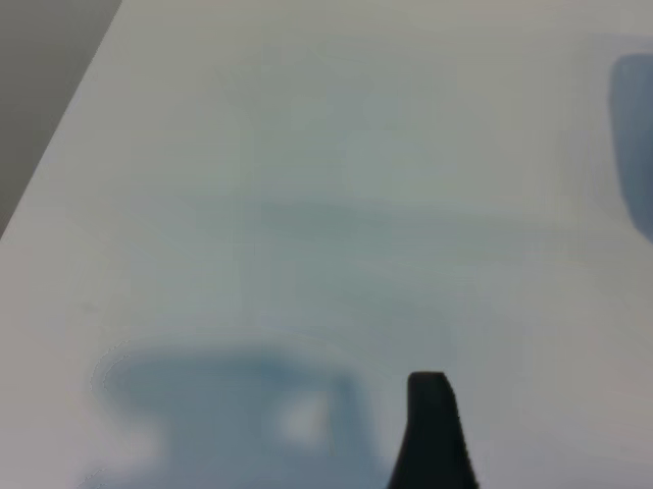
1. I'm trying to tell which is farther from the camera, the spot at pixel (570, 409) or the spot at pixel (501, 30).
The spot at pixel (501, 30).
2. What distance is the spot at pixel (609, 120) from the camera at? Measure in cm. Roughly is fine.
About 43 centimeters.
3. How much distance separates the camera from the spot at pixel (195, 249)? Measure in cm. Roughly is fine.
About 36 centimeters.
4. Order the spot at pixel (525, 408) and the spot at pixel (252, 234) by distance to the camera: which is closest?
The spot at pixel (525, 408).
